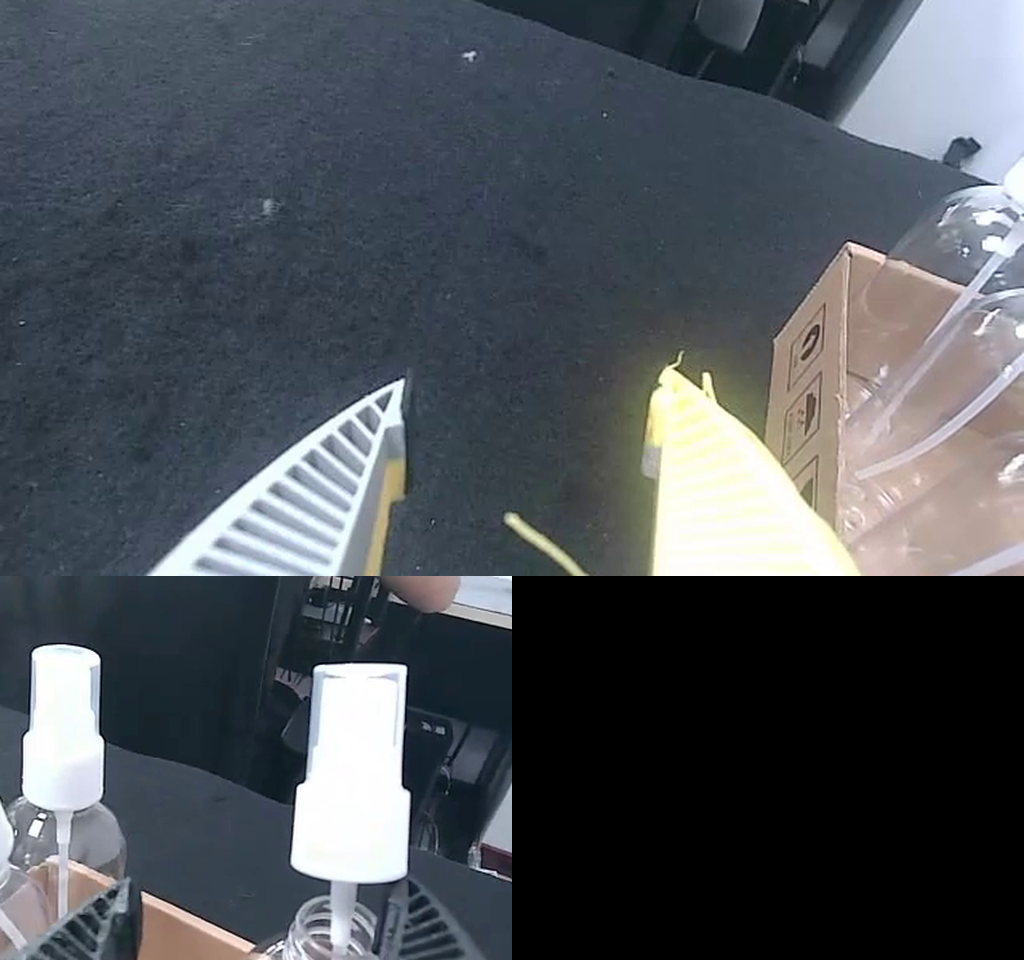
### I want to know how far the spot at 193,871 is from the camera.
0.287 m

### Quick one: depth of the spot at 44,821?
0.160 m

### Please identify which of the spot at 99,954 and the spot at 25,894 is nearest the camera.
the spot at 99,954

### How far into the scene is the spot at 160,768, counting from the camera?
0.358 m

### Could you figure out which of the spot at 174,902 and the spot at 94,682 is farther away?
the spot at 174,902

